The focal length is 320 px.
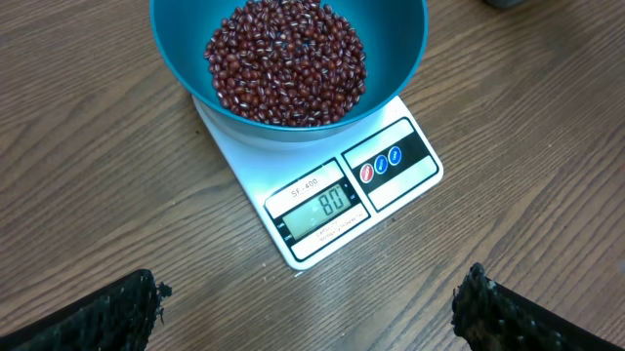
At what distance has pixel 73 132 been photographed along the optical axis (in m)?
0.26

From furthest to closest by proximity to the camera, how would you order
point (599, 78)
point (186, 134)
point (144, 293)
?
point (599, 78) → point (186, 134) → point (144, 293)

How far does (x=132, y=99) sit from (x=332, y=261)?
0.718 ft

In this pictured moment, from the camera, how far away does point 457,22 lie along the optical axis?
12.85 inches

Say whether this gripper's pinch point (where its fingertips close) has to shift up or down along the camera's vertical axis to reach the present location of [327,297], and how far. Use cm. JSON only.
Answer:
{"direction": "down", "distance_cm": 6.1}

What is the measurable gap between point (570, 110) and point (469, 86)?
10.7cm

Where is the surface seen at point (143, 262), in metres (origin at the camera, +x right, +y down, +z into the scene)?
(-0.130, 0.066, 0.240)

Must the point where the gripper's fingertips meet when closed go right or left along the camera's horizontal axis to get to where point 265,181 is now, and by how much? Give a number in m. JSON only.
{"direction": "left", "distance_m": 0.036}

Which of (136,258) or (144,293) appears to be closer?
(144,293)

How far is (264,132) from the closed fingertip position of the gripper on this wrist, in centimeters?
10.6

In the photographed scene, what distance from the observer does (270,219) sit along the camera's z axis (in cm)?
23.9

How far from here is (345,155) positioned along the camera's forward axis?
0.26 metres

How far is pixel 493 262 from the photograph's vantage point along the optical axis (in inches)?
10.48

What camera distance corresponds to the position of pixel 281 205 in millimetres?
242

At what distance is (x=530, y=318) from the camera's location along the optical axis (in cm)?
6.9

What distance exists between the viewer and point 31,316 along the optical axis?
0.22 m

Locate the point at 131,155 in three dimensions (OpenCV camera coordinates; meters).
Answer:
(-0.150, -0.017, 0.260)

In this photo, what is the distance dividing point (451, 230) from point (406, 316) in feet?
0.27

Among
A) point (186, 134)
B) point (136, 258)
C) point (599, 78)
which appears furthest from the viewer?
point (599, 78)

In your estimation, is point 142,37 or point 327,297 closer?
point 327,297

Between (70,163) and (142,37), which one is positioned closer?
(70,163)

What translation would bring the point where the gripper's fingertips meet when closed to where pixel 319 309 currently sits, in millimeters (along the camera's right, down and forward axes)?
(5, 69, 148)

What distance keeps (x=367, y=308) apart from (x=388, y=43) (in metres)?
0.20

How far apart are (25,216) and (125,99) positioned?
11.7 cm

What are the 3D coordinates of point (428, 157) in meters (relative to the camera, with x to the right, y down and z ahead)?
(0.096, -0.016, 0.267)

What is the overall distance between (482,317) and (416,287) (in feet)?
0.59

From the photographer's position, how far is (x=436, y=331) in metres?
0.25
